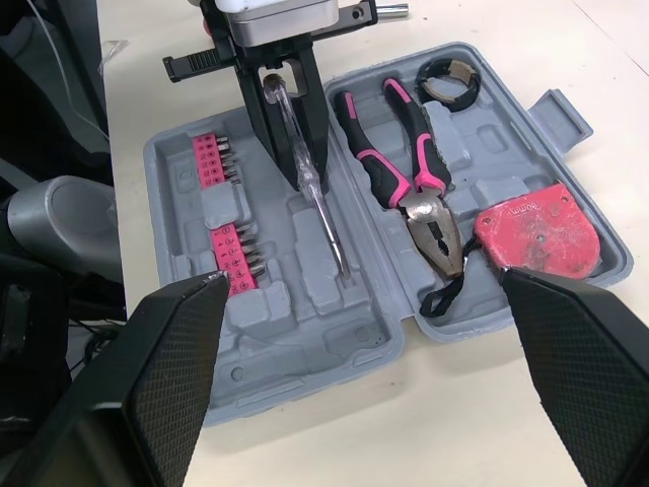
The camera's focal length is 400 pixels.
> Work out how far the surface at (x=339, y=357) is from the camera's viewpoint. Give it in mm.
I'd say 209 millimeters.
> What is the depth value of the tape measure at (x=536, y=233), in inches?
About 8.4 inches.
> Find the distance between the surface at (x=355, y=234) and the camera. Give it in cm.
Somewhere near 23.0 centimeters.
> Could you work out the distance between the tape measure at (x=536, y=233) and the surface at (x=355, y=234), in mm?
It comes to 98 millimeters.
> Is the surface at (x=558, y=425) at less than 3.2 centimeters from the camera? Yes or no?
no
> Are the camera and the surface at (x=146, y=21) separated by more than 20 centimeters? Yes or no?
yes
